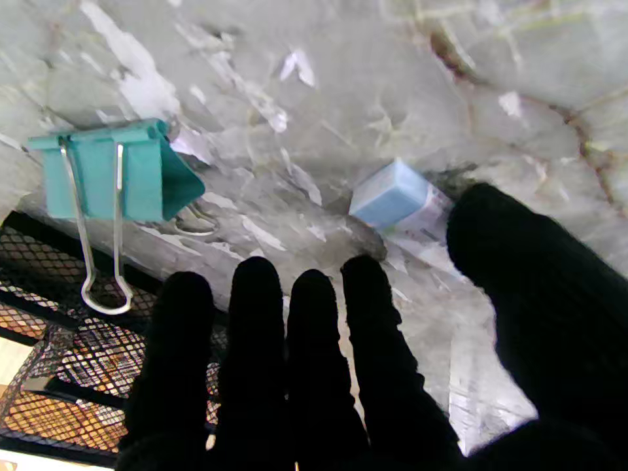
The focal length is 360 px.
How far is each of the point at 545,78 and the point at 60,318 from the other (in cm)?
23.1

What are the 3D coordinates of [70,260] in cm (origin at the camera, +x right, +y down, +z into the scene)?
(-12.5, 1.3, 19.4)

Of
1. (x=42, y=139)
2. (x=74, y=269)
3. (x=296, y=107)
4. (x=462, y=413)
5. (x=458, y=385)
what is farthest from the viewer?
(x=462, y=413)

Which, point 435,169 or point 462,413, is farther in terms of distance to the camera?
point 462,413

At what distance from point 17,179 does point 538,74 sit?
18.9 centimetres

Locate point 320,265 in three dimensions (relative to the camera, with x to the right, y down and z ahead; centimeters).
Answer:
(0.3, 1.3, 15.8)

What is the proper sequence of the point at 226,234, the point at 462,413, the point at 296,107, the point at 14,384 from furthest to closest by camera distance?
the point at 462,413, the point at 14,384, the point at 226,234, the point at 296,107

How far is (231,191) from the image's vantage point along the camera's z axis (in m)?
0.13

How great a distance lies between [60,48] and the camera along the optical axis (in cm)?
9.5

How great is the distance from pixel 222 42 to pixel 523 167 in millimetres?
80

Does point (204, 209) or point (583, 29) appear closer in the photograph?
point (583, 29)

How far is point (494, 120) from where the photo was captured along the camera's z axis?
81mm

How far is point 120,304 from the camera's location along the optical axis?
0.22 meters

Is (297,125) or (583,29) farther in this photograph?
(297,125)

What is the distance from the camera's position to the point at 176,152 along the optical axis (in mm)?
116

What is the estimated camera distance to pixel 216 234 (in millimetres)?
157

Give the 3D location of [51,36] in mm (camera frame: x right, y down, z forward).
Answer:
(-65, -49, 93)

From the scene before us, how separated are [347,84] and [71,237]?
17.7 cm

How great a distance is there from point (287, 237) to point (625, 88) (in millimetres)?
112

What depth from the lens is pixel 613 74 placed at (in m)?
0.07

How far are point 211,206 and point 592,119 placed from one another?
0.12m

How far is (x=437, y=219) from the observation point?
9.8 cm

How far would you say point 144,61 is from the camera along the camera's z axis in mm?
92
